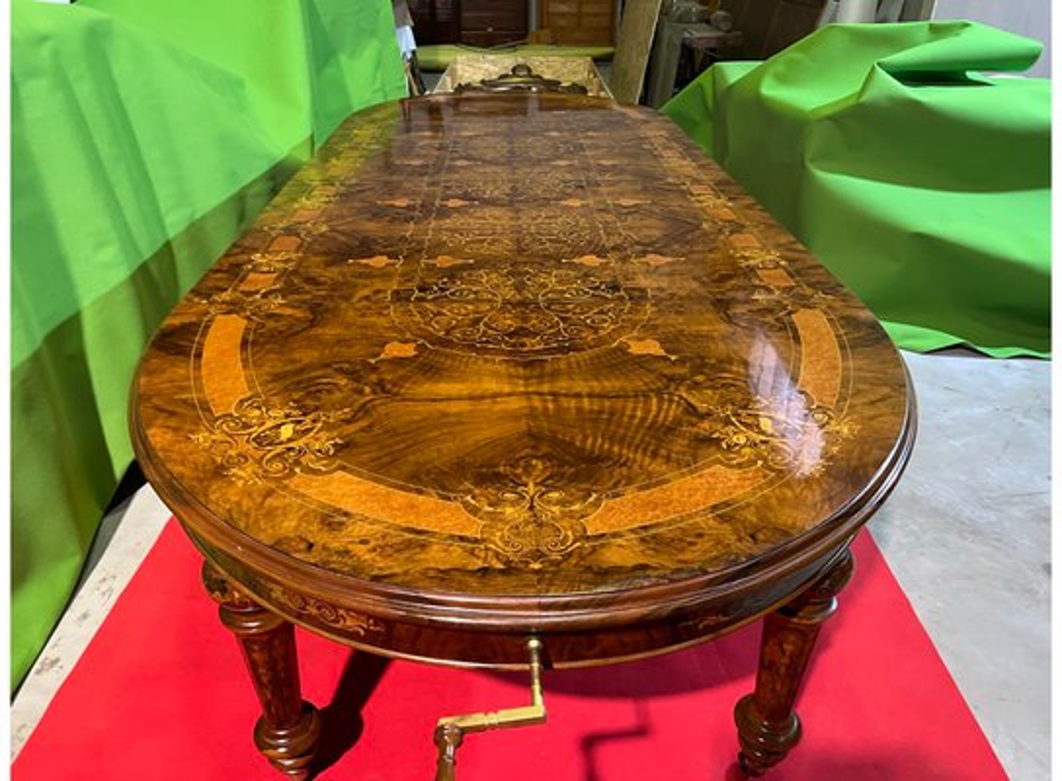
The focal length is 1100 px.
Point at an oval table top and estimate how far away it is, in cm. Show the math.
Location: (518, 389)
Endpoints: (137, 377), (910, 395)
Size in the image = sqrt((910 - 137)^2 + (395 - 377)^2) = 773 px
Physical size ≈ 118.6 cm
Distance from the camera = focal length * physical size / size in the image = 1100 * 118.6 / 773 = 168.8 cm
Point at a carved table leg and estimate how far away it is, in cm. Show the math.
Location: (785, 670)
Endpoints: (746, 772), (846, 549)
Size in the image = sqrt((846 - 746)^2 + (772 - 549)^2) = 244 px
Physical size ≈ 39.8 cm
Distance from the camera = focal length * physical size / size in the image = 1100 * 39.8 / 244 = 179.4 cm
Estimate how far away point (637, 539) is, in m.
1.408
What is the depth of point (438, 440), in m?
1.575
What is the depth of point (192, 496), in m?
1.475
